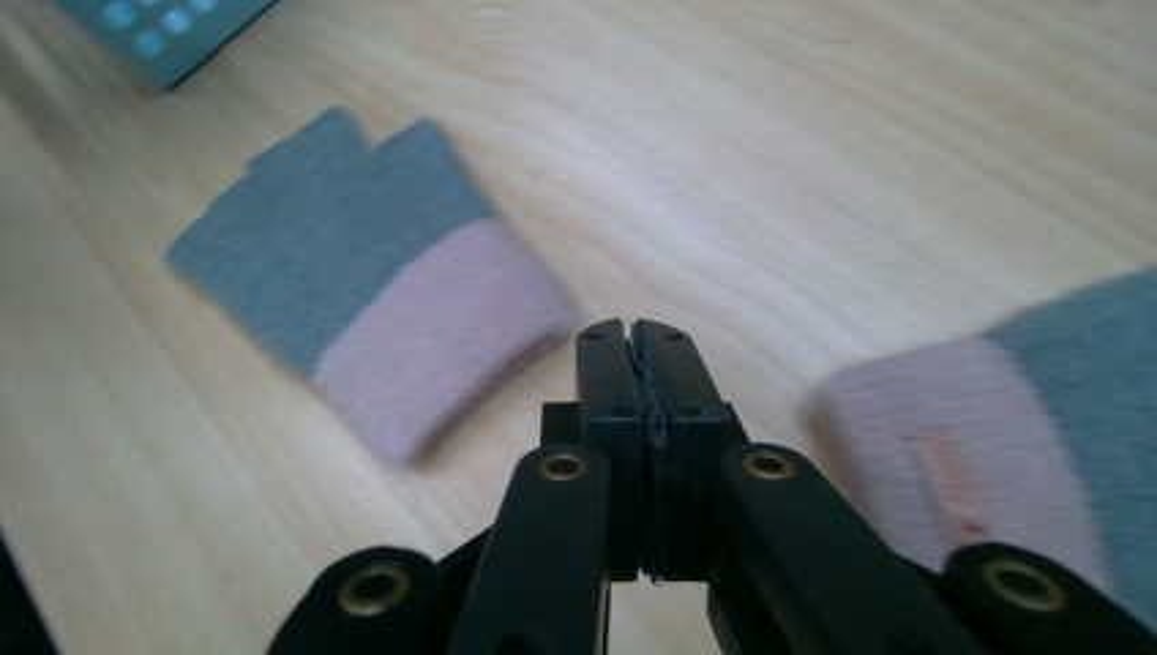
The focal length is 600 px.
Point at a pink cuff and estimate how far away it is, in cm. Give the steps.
Location: (369, 309)
Edge pixels: (346, 418), (533, 258)
Span in the image = sqrt((533 - 346)**2 + (418 - 258)**2) = 246 px
True span ~ 8.3 cm
Depth = focal length * true span / span in the image = 600 * 8.3 / 246 = 20.2 cm
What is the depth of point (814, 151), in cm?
21.3
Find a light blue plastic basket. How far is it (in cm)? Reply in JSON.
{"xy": [165, 28], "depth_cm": 25.8}
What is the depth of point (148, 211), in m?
0.255
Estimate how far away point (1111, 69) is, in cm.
20.7
